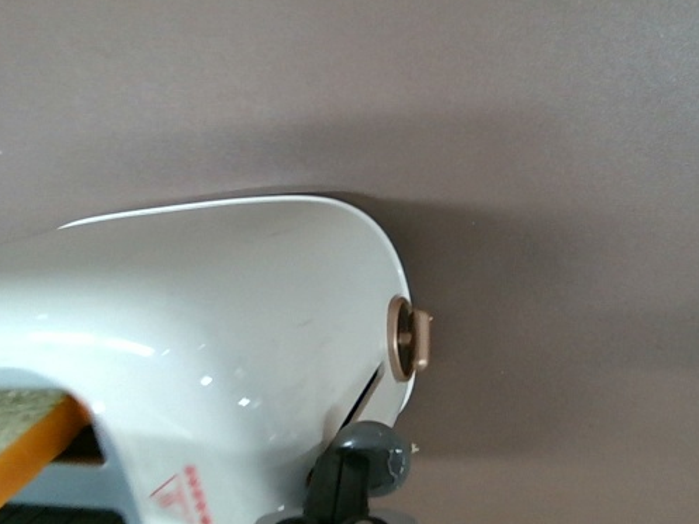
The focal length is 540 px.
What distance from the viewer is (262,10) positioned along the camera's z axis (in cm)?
28.1

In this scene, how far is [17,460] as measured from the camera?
16.7 centimetres

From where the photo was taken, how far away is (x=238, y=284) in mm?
172

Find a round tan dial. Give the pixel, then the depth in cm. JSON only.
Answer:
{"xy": [408, 337], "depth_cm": 25.0}

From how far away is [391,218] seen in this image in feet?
0.939

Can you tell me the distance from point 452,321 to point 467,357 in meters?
0.022

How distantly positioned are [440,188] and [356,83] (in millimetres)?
67

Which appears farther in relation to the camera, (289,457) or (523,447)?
(523,447)

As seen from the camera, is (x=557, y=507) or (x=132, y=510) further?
(x=557, y=507)

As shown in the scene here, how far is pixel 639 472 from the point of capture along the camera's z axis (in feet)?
0.909

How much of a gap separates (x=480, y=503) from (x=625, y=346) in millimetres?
128

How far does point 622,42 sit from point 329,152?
0.478 ft

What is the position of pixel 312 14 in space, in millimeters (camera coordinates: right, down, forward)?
(-18, -122, 273)

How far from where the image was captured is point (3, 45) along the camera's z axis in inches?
13.11

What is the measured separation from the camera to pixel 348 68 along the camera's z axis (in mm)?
274

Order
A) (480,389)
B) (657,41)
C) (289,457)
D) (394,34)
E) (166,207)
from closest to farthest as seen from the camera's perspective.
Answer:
(289,457) → (657,41) → (394,34) → (480,389) → (166,207)

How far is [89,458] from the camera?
6.88 inches

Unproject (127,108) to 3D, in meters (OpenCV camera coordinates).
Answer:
(-0.125, -0.087, 0.318)
